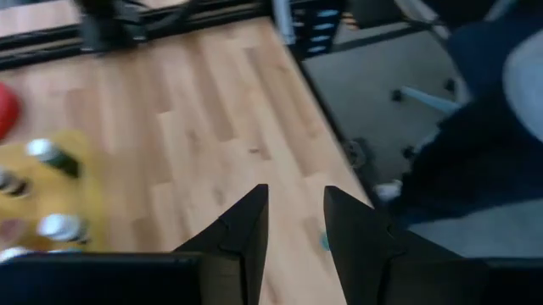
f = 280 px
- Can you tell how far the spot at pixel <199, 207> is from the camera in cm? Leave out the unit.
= 48.0
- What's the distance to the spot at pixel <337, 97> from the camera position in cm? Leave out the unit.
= 173.9
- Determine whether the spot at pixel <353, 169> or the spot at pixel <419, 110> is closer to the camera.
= spot at pixel <353, 169>
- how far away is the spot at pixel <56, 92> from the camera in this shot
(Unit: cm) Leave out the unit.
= 54.6
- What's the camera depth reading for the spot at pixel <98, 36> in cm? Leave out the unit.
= 57.4
